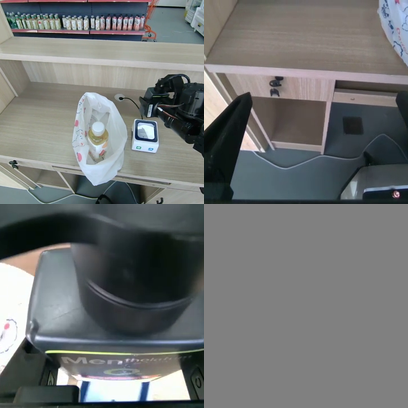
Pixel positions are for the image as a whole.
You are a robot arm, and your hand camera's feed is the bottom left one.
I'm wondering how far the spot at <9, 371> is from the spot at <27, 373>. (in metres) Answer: It comes to 0.008 m.
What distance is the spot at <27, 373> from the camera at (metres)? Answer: Somewhere near 0.073 m.
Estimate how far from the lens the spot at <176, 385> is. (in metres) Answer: Depth: 0.282 m.
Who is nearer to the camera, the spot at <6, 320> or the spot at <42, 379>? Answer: Closer: the spot at <42, 379>
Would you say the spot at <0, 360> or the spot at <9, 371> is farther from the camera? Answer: That would be the spot at <0, 360>.
